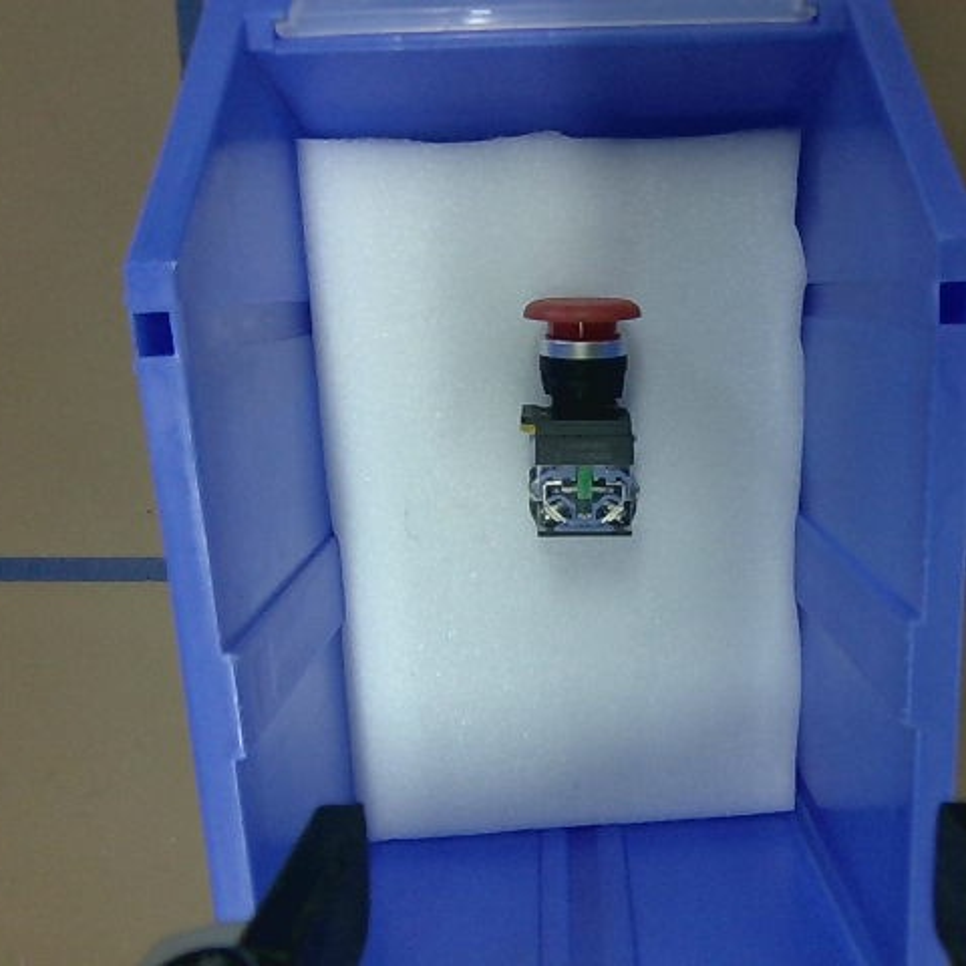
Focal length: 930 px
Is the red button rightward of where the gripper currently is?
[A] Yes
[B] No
[B]
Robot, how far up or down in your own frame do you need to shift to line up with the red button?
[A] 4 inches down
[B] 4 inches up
[B]
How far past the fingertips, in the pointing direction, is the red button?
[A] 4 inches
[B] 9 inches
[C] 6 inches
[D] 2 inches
[C]
